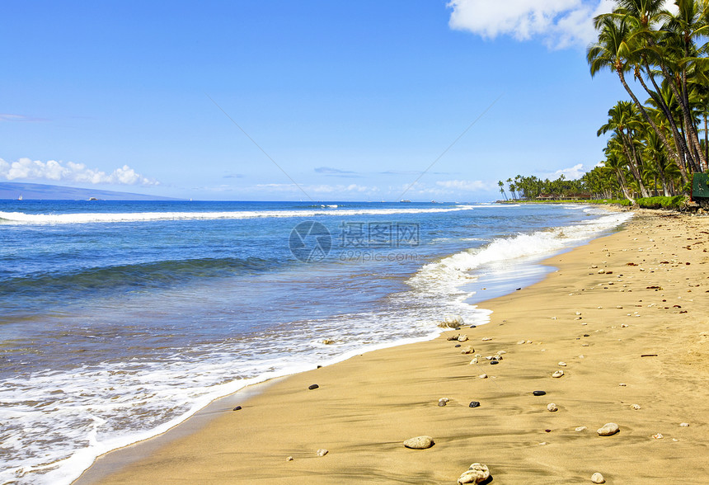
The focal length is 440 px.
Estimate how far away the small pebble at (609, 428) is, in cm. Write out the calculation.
Opposite edges: (597, 432), (618, 426)
Actual size ~ 14.8 cm
Size in the image = sqrt((618 - 597)**2 + (432 - 426)**2) = 22 px
Depth = focal length * actual size / size in the image = 440 * 14.8 / 22 = 296.0 cm
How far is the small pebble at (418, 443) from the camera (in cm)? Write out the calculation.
Opposite edges: (402, 444), (434, 441)
Actual size ~ 21.4 cm
Size in the image = sqrt((434 - 402)**2 + (444 - 441)**2) = 32 px
Depth = focal length * actual size / size in the image = 440 * 21.4 / 32 = 294.2 cm
